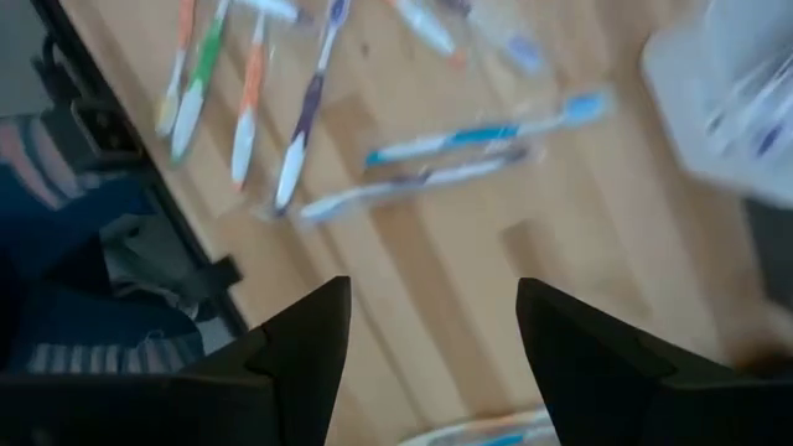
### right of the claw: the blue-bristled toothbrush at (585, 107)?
yes

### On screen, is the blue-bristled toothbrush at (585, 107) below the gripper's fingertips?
no

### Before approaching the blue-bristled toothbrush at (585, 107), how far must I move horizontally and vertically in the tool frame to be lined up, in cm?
13.5 right and 3.2 up

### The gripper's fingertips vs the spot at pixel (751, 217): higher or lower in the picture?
lower

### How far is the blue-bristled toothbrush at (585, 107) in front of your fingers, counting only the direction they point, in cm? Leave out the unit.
22.7

